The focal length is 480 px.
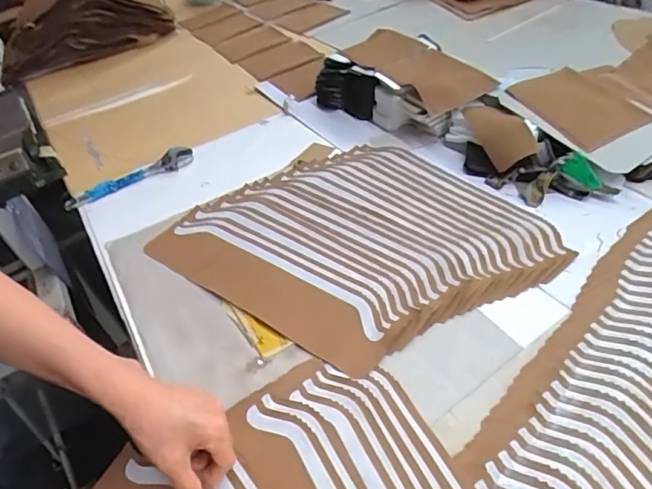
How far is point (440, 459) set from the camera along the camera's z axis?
44.9 cm

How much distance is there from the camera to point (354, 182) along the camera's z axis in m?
0.795

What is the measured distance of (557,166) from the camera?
0.721 metres

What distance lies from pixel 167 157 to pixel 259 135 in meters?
0.241

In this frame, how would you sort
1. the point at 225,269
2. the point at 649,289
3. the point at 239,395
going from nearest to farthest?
the point at 239,395
the point at 649,289
the point at 225,269

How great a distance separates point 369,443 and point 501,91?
655 millimetres

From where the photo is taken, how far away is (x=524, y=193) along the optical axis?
0.725m

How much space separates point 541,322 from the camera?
0.552m

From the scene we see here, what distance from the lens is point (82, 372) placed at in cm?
39.0

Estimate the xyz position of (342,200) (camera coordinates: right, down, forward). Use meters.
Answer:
(0.027, -0.071, 0.766)

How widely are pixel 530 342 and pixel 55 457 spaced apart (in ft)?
3.948

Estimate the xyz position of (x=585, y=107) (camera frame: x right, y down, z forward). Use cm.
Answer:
(48.2, -25.5, 89.2)

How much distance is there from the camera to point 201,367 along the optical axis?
1.840 ft

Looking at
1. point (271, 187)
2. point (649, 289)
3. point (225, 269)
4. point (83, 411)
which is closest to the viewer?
point (649, 289)

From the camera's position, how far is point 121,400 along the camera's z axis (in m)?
0.395

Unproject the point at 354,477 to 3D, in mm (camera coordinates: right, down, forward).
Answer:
(27, 216, 445)

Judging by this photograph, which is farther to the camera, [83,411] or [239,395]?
[83,411]

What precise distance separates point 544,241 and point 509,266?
2.73 inches

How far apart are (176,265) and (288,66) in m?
0.929

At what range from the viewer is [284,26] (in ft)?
4.713

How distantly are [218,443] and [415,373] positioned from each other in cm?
21.8

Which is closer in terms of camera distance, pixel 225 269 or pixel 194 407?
pixel 194 407

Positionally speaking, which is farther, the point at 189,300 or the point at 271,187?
the point at 271,187
